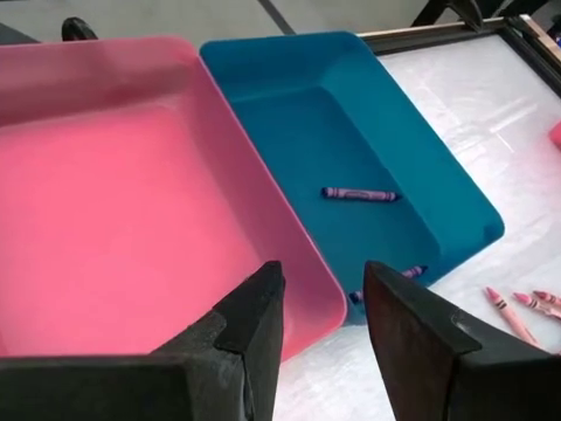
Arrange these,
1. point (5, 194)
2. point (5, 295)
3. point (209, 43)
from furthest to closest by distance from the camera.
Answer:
point (209, 43)
point (5, 194)
point (5, 295)

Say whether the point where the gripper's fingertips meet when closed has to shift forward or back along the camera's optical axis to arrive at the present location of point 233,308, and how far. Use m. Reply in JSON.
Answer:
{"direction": "back", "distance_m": 0.033}

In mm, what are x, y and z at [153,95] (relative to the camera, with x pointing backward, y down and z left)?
(-325, -98, 108)

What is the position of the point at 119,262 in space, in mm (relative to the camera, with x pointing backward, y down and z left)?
(-259, 36, 110)

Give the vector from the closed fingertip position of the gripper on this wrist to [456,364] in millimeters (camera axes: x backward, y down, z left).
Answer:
(52, 3, -15)

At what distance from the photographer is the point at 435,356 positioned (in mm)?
63

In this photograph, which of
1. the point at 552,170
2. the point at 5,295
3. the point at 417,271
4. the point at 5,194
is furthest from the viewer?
the point at 552,170

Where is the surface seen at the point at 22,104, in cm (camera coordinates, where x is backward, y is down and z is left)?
(-27.1, -7.5, 18.3)

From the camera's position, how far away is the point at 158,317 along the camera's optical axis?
0.822 feet

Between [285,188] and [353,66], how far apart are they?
16.7 centimetres

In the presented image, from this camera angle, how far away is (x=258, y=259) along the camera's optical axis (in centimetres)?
30.1

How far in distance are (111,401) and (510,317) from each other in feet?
1.39

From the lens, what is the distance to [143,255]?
0.27 m

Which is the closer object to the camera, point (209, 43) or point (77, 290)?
point (77, 290)

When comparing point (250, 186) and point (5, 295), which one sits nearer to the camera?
point (5, 295)

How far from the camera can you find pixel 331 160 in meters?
0.39

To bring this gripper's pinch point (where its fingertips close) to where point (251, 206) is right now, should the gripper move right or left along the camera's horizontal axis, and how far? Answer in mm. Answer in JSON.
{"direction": "left", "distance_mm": 34}

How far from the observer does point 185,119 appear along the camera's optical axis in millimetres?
334

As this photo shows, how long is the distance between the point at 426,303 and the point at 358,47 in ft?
1.24

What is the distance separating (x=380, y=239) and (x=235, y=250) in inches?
5.74

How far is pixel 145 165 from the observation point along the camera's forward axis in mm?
306

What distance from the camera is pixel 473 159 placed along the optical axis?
1.624 ft

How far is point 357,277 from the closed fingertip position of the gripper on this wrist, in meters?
0.23

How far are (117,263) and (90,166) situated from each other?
0.08 metres

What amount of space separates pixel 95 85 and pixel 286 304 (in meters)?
0.22

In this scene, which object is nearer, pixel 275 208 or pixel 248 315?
pixel 248 315

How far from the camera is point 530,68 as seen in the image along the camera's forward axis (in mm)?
735
